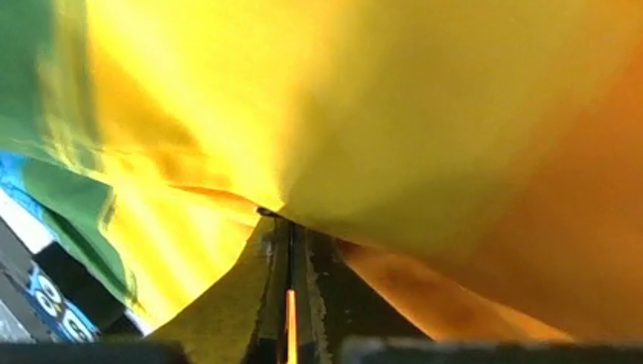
1. Estimate the camera's range to point (x=173, y=78).
Approximately 136 mm.
2. Find the depth of point (x=634, y=276).
Approximately 121 mm.
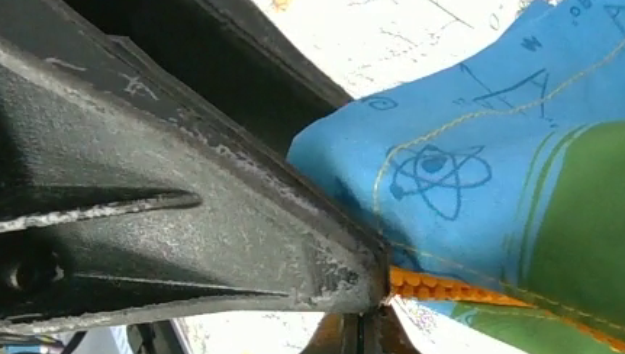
3. Estimate the camera's range to point (x=109, y=231).
Approximately 124 mm.
4. Find the depth of point (x=350, y=243).
Approximately 107 mm.
